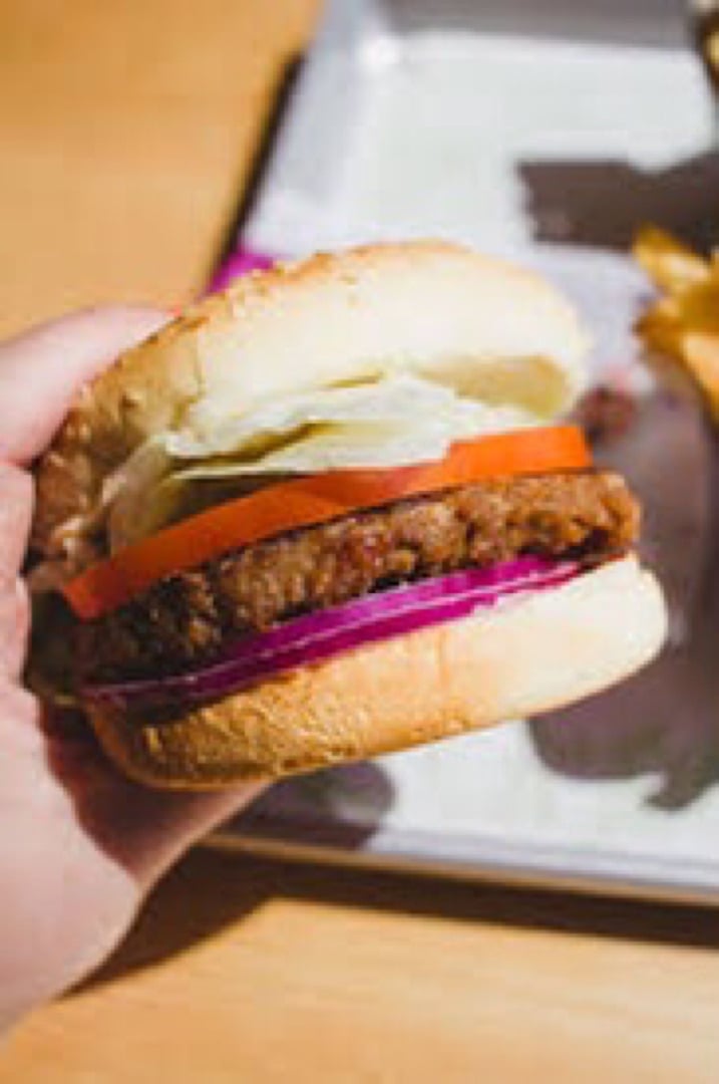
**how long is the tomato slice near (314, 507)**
~0.094 m.

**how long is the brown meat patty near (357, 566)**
~0.099 m.

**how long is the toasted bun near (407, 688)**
~0.097 m.

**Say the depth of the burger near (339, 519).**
~0.447 m.

